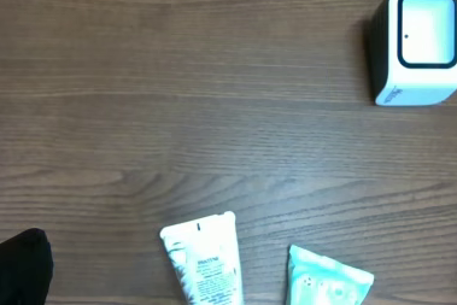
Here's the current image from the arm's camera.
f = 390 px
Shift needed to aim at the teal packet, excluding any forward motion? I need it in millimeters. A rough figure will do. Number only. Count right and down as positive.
(80, 253)
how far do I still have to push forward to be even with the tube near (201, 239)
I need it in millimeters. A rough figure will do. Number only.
221
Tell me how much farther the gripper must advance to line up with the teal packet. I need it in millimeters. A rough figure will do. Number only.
202
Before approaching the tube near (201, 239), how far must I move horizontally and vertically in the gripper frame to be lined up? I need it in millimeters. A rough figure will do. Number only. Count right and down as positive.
(-46, 209)
